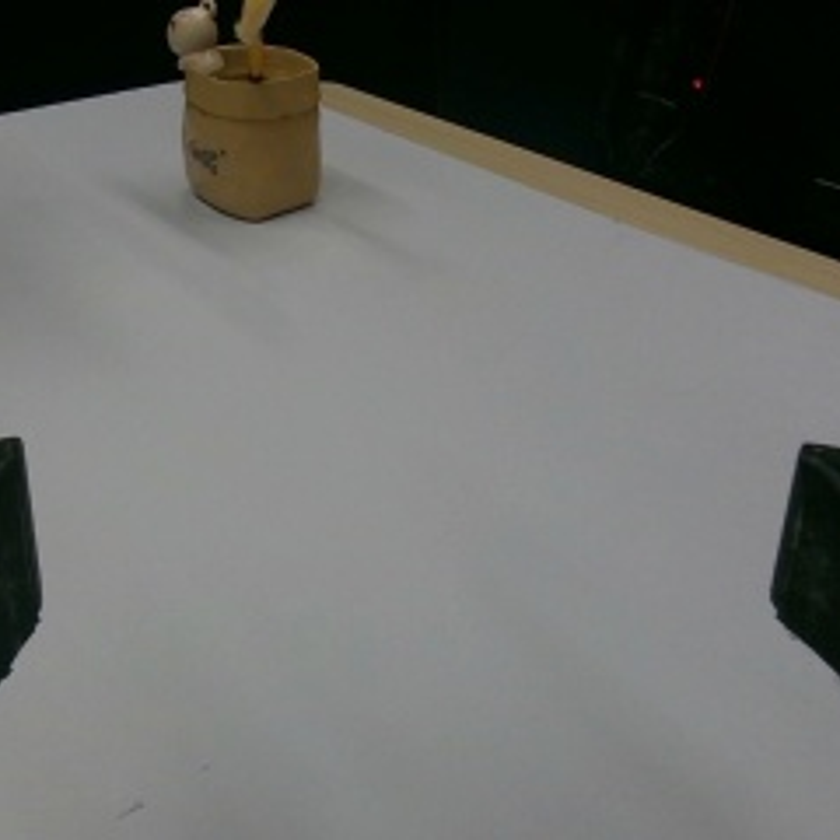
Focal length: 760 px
Question: What's the tan pot's width in centimetres? Return JSON.
Answer: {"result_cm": 7.4}

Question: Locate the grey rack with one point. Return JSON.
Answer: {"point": null}

